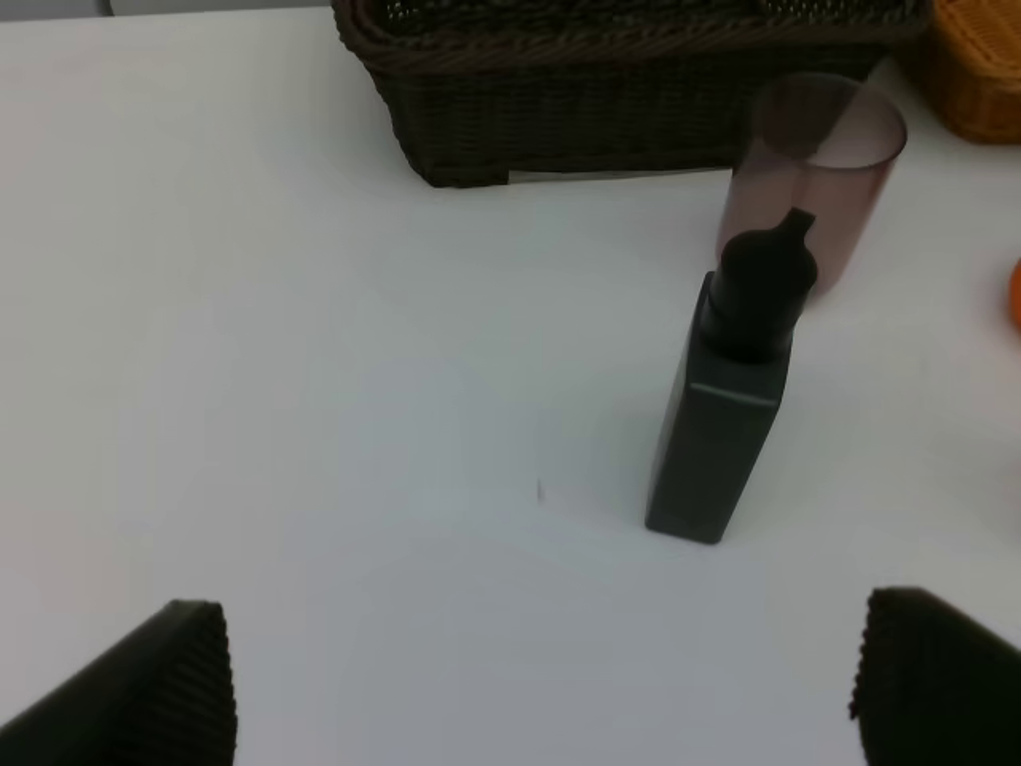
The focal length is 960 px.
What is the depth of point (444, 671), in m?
0.372
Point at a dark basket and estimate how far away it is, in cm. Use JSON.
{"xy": [495, 88], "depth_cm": 46.9}
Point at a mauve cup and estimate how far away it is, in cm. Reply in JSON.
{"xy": [827, 139], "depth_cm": 46.4}
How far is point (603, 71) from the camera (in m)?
0.465
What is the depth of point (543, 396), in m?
0.454
